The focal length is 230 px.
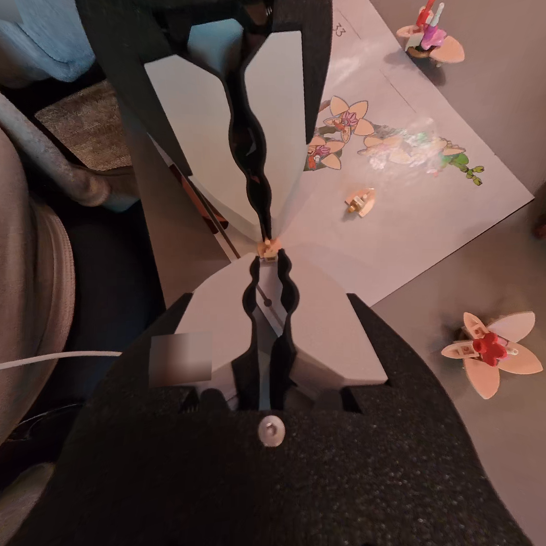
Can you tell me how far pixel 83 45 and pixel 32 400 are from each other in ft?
0.86

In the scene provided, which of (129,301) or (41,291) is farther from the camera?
(129,301)

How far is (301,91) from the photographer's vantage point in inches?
4.05

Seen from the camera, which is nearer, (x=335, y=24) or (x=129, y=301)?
(x=335, y=24)

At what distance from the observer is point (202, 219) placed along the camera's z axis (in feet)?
0.52

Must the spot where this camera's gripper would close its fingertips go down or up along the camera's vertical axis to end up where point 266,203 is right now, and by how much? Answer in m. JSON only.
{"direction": "up", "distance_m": 0.028}

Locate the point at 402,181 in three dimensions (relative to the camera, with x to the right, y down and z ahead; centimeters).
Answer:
(8.4, -5.9, 14.9)

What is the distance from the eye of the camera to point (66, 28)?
0.485 ft

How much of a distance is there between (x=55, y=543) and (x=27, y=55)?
0.28 metres

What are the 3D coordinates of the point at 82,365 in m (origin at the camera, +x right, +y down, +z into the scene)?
(-0.174, 0.085, 0.210)

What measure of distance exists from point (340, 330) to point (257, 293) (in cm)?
8.0

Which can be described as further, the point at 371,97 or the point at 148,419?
the point at 371,97

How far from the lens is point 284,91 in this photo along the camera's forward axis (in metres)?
0.10

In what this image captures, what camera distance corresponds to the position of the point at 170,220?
0.16 meters

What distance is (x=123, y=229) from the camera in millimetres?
257

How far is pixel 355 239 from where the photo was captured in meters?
0.15

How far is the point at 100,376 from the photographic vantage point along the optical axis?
0.23m

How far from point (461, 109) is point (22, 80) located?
1.109 feet

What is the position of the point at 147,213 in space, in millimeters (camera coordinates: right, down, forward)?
(-89, -42, 163)

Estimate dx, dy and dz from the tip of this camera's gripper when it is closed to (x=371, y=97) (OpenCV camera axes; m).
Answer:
(0.069, -0.109, 0.013)

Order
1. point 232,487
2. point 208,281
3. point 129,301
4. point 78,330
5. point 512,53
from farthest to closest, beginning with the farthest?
point 129,301
point 78,330
point 512,53
point 208,281
point 232,487

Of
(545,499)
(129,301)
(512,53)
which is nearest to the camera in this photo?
(545,499)

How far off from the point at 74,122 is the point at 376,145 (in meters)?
1.44

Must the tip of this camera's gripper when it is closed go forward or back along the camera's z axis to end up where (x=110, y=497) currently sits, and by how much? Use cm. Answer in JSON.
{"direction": "back", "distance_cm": 10.3}

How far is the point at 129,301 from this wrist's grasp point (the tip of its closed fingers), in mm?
176

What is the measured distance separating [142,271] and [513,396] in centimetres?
31.4

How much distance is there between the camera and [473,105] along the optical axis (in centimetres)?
14.9
